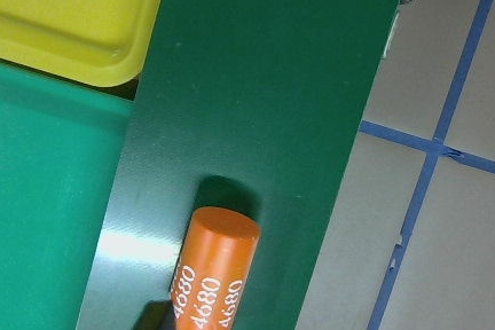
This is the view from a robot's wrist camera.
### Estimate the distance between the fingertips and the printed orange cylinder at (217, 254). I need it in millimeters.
188 millimeters in a straight line.

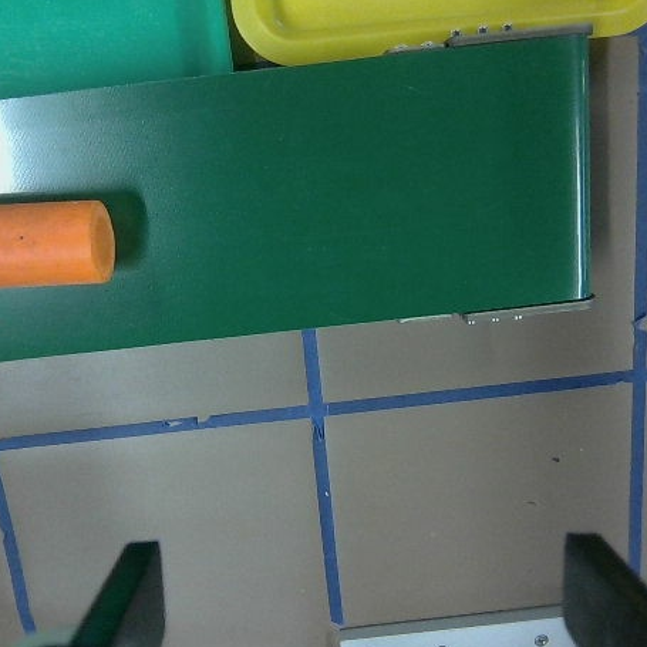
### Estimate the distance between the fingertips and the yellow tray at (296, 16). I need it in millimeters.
357 millimeters in a straight line.

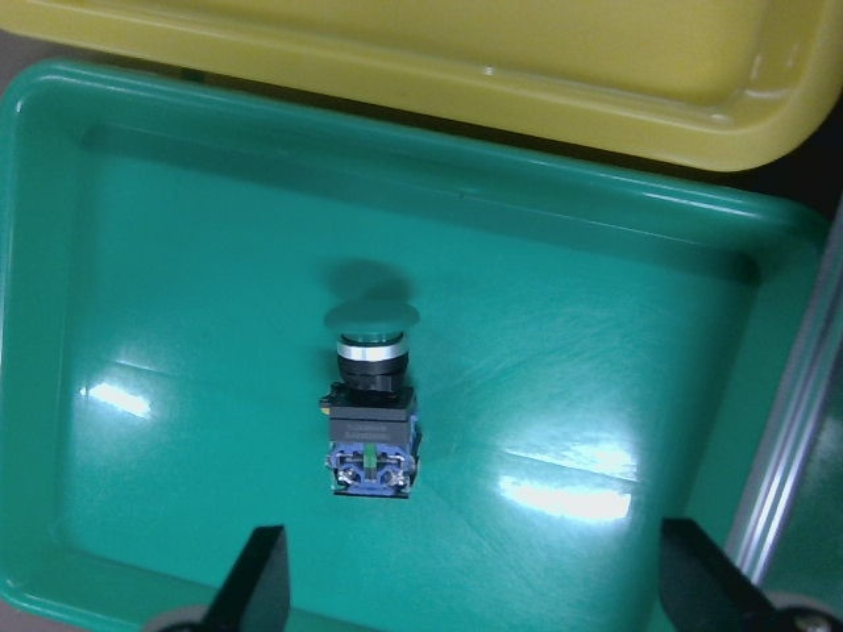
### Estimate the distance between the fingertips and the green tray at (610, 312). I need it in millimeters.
129 millimeters in a straight line.

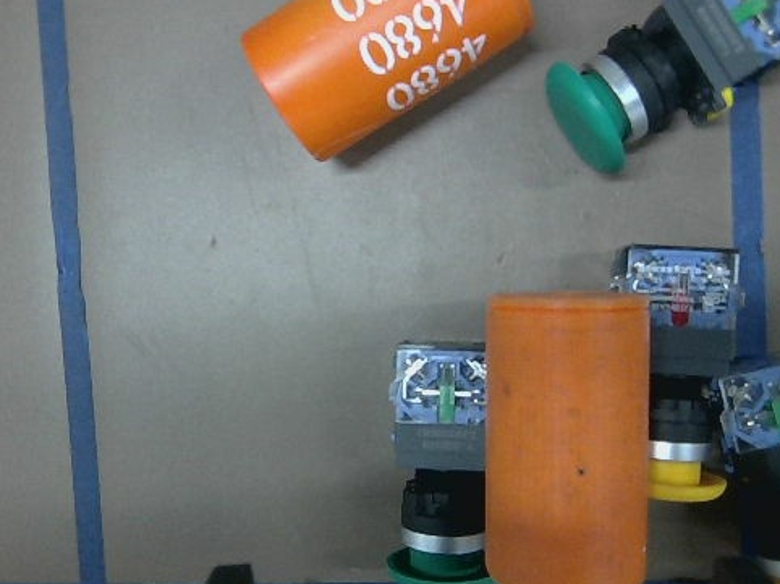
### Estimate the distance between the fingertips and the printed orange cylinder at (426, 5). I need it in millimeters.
153 millimeters in a straight line.

